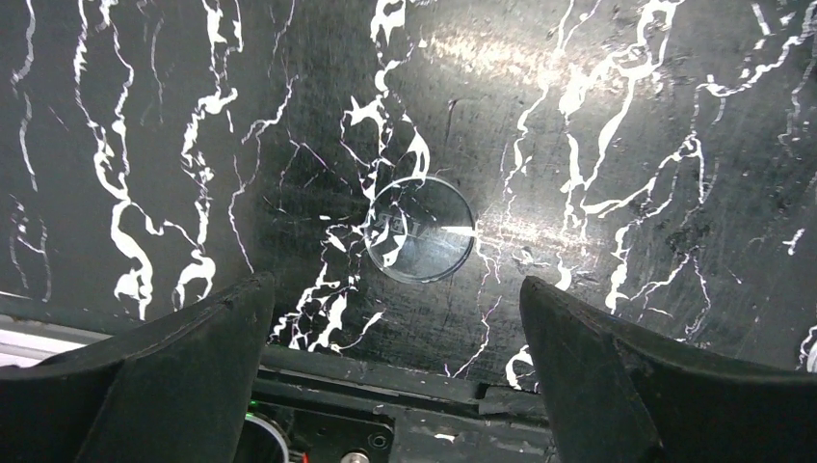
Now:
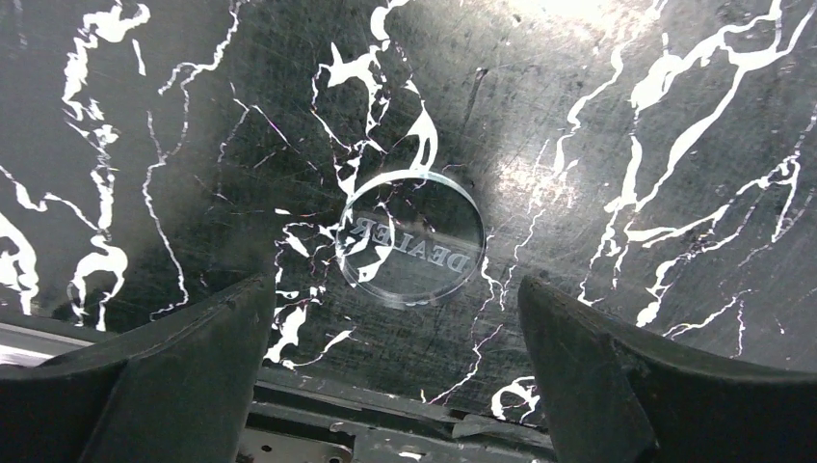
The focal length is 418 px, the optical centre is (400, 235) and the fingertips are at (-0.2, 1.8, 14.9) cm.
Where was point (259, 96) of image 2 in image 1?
[306, 137]
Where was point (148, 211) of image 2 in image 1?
[232, 227]
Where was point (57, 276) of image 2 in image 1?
[166, 285]
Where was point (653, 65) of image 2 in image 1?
[568, 83]
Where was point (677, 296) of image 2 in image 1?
[639, 257]
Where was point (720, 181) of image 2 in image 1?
[643, 160]
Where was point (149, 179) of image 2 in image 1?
[233, 203]
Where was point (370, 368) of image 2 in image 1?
[401, 346]
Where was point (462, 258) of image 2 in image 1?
[459, 237]
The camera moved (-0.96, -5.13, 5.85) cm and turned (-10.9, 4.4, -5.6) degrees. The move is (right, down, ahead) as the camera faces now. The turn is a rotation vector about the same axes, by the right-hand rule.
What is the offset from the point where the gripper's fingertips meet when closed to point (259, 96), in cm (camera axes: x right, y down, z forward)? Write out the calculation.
In image 1: (306, 137)
Lens distortion: small
Without the rotation = (306, 137) rotated by (10.9, -4.4, 5.6) degrees = (279, 34)
Disparity in y = 34 - 96 = -62 px
Pixels from centre = 34 - 235 = -201 px
Depth = (focal length × move down - pixels from centre × move ahead) / disparity = (418 × (-5.13) - (-201) × 5.85) / (-62) = (-2144.34 - (-1175.85)) / (-62) = -968.49 / (-62) = 15.6 cm
Right of the camera = (x - centre x) × depth / focal length = (259 - 400) × 15.6 / 418 = -5.3 cm
Down from the camera = (y - centre y) × depth / focal length = (96 - 235) × 15.6 / 418 = -5.2 cm
Offset = (right, down, depth) - fingertips = (-5.3, -5.2, 15.6) - (-0.2, 1.8, 14.9) = (-5.1, -7.0, 0.7) cm
If I closed now, would that point be between the fingertips? no
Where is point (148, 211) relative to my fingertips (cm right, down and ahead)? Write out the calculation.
In image 1: (232, 227)
Lens distortion: small
Without the rotation = (232, 227) rotated by (10.9, -4.4, 5.6) degrees = (194, 125)
Disparity in y = 125 - 211 = -86 px
Pixels from centre = 125 - 235 = -110 px
Depth = (focal length × move down - pixels from centre × move ahead) / disparity = (418 × (-5.13) - (-110) × 5.85) / (-86) = (-2144.34 - (-643.5)) / (-86) = -1500.84 / (-86) = 17.5 cm
Right of the camera = (x - centre x) × depth / focal length = (148 - 400) × 17.5 / 418 = -10.6 cm
Down from the camera = (y - centre y) × depth / focal length = (211 - 235) × 17.5 / 418 = -1.0 cm
Offset = (right, down, depth) - fingertips = (-10.6, -1.0, 17.5) - (-0.2, 1.8, 14.9) = (-10.4, -2.8, 2.6) cm
If I closed now, would that point be between the fingertips? no
